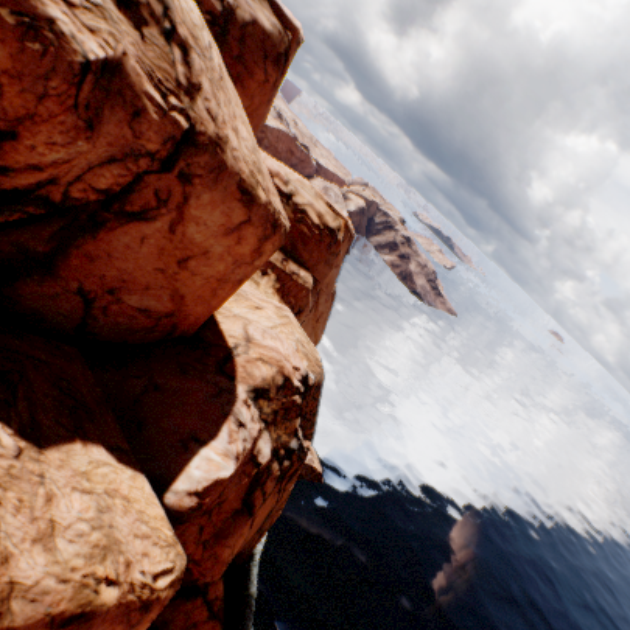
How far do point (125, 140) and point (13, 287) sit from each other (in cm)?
711

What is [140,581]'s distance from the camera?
1437 cm

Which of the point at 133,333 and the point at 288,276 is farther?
the point at 288,276

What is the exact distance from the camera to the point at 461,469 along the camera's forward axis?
70356 mm

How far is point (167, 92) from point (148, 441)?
12.6m

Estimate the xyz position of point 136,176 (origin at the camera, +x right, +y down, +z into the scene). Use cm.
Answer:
(-563, -425, 1704)

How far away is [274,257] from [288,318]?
10.5 meters

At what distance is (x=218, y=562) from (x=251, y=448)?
5.37m

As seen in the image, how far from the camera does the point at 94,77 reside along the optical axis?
14.6 metres

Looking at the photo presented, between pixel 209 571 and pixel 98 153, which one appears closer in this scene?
pixel 98 153

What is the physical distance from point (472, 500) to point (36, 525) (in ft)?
207

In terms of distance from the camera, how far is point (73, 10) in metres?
14.2

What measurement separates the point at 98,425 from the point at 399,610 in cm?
3514

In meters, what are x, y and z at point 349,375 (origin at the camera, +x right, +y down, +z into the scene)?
(5.09, 9.06, 70.62)

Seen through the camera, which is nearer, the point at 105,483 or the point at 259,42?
the point at 105,483

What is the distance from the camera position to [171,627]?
72.1ft

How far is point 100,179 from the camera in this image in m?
16.4

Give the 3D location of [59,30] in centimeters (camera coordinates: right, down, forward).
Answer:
(-612, -676, 1358)

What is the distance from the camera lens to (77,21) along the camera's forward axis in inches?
557

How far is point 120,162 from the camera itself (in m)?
16.4

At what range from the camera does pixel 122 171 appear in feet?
54.6

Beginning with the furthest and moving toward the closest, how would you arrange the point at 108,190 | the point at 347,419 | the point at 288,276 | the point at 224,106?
the point at 347,419, the point at 288,276, the point at 224,106, the point at 108,190

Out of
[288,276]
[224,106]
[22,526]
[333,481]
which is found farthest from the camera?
[333,481]
